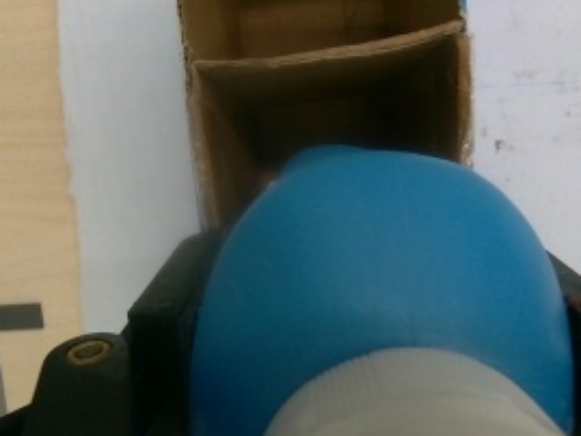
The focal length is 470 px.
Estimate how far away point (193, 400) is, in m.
0.07
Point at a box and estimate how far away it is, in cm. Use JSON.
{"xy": [329, 52], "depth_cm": 16.8}
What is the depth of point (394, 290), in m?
0.07
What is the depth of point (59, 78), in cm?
34.1
